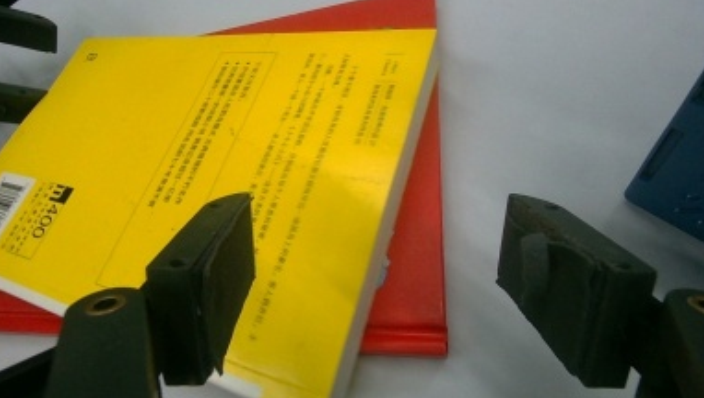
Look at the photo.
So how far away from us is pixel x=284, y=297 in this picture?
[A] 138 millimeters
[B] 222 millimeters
A
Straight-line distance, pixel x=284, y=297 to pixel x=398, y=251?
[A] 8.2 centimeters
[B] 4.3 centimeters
B
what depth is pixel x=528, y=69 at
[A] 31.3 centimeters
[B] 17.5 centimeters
B
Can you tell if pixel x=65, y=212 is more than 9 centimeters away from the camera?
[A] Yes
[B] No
A
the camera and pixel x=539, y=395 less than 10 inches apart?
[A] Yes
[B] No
A
